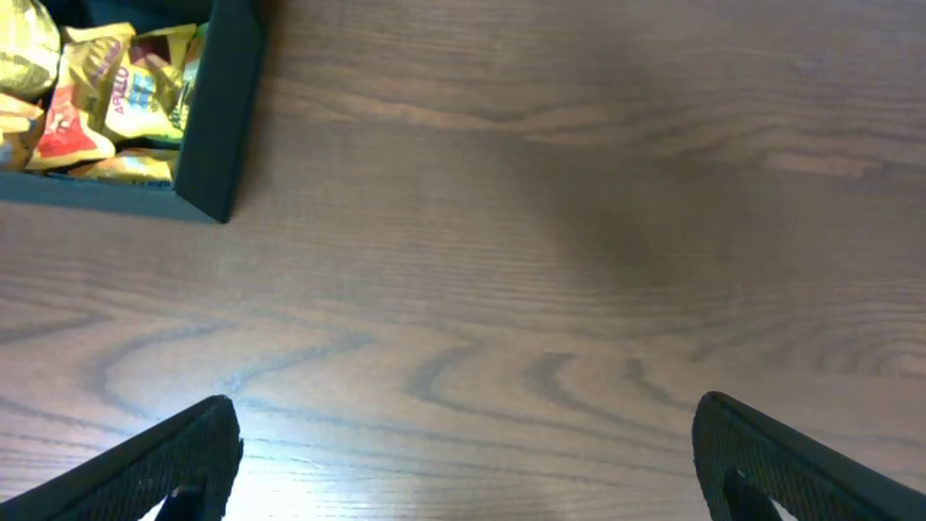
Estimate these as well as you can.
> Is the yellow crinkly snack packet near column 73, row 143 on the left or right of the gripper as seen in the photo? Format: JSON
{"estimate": "left"}
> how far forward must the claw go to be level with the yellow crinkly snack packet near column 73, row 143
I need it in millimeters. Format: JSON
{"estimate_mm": 264}
